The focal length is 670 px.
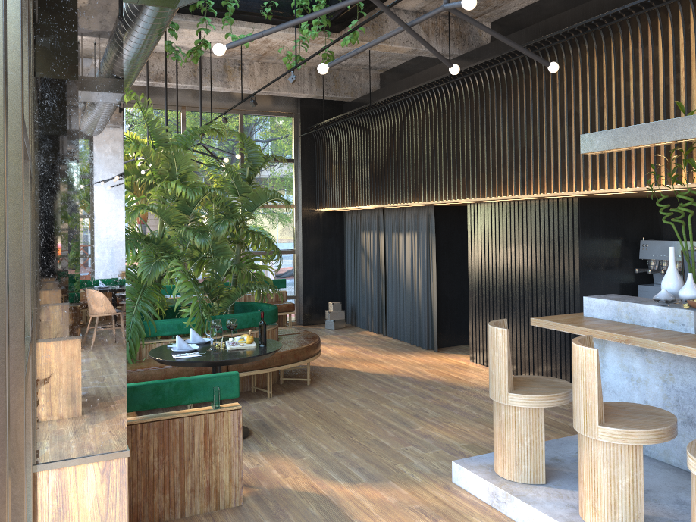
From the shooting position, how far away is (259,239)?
8.51 meters

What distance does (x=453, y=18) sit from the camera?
27.6ft

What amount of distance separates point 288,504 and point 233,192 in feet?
14.8

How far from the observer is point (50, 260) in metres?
3.06

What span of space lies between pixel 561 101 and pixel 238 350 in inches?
145

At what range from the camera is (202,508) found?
14.4 ft

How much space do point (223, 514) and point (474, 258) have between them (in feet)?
16.3

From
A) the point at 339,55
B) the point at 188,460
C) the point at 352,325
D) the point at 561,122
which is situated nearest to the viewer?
the point at 188,460

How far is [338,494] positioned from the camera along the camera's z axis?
4.60m

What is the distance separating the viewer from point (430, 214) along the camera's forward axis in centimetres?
930

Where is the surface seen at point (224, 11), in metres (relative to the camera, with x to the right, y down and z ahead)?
(-1.30, -2.62, 7.03)

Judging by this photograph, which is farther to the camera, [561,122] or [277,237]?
[277,237]

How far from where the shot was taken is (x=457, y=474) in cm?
465

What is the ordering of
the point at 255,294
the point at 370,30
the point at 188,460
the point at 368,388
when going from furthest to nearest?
1. the point at 255,294
2. the point at 370,30
3. the point at 368,388
4. the point at 188,460

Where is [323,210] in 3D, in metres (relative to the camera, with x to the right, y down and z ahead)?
(-0.43, -0.89, 11.99)

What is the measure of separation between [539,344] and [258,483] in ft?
12.3

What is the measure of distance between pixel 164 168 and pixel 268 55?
11.8 feet

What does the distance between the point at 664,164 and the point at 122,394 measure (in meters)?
4.17

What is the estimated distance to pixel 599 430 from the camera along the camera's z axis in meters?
3.51

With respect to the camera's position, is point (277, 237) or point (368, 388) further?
point (277, 237)

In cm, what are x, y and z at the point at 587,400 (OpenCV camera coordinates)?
(128, 74, 356)

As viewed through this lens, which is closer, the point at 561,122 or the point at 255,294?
the point at 561,122

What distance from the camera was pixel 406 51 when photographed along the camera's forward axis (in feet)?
27.5
